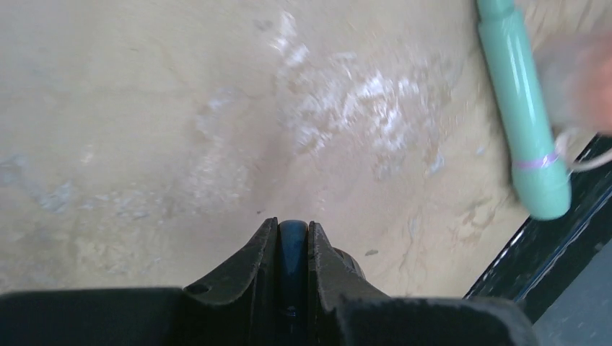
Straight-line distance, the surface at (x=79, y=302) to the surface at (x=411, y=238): 0.328 meters.
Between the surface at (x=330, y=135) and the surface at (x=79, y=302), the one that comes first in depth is the surface at (x=79, y=302).
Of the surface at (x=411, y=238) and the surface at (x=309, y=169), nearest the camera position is the surface at (x=309, y=169).
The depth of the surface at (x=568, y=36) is 0.269 meters.
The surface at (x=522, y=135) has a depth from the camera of 0.280 meters.
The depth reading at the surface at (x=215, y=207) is 0.280 meters.
